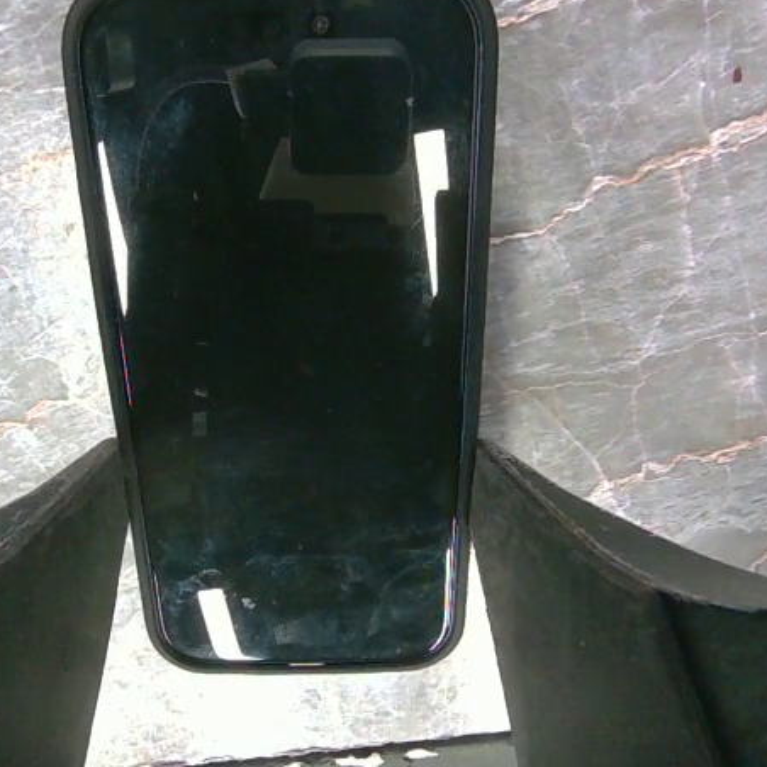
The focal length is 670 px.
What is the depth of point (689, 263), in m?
0.136
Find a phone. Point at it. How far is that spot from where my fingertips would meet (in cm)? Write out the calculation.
Where the fingertips would meet: pixel (302, 454), depth ≈ 14.9 cm
Phone: pixel (289, 309), depth ≈ 13.0 cm
Ahead = object depth - fingertip depth = 13.0 - 14.9 = -1.9 cm
Right of the fingertips ≈ -0.2 cm
Down from the fingertips ≈ -3.1 cm
Total distance = √(ahead² + right² + down²) = √((-1.9)² + (-0.2)² + (-3.1)²) = 3.6 cm
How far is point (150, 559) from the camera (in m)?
0.149
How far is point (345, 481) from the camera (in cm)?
14.2
